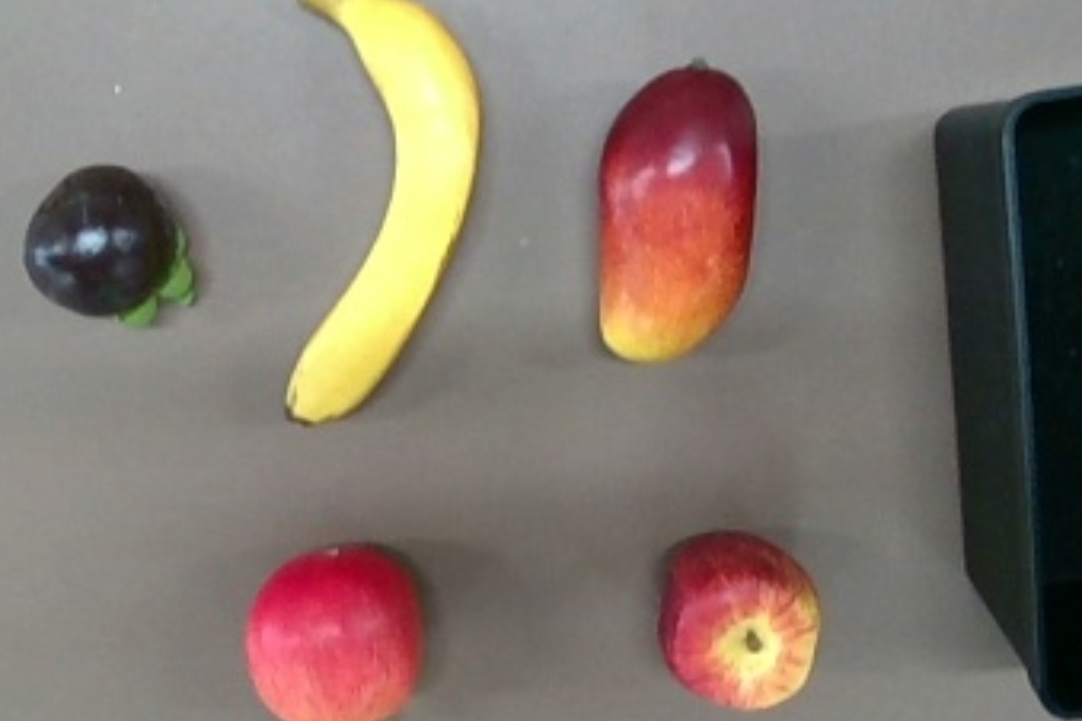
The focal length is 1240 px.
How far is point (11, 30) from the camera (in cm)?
52.5
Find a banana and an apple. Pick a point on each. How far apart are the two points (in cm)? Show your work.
Banana: at (416, 65), depth ≈ 49.6 cm
Apple: at (735, 594), depth ≈ 50.6 cm
Difference in the image plane ≈ 25.1 cm
Depth difference = 50.6 − 49.6 = 1.0 cm
Total distance = √(difference in the image plane² + depth difference²) = √(25.1² + 1.0²) = 25.1 cm
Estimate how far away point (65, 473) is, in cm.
56.4
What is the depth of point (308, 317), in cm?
54.7
